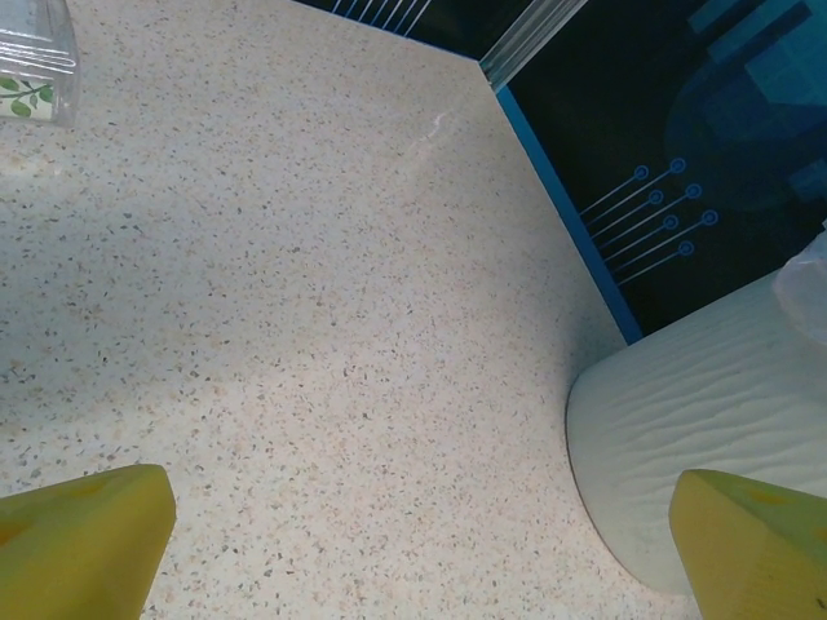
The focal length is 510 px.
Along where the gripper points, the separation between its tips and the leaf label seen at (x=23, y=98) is 0.211 m.
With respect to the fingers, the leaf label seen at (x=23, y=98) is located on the left.
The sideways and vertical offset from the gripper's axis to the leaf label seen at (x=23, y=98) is 0.209 m left and 0.053 m up.
